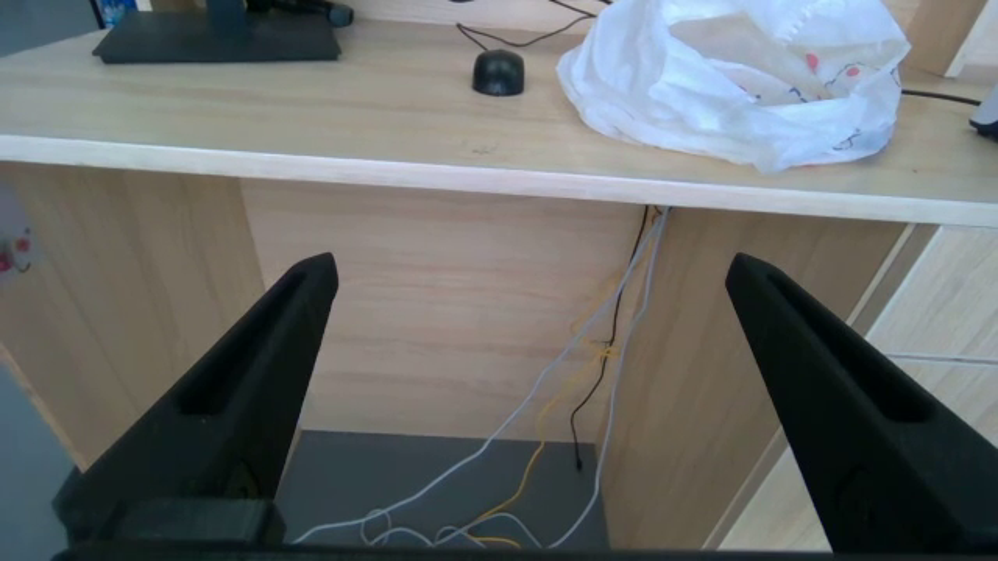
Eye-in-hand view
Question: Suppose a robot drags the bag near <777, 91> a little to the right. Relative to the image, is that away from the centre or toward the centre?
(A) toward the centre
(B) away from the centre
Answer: (B)

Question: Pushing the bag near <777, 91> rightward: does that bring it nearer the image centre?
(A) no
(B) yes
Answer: (A)

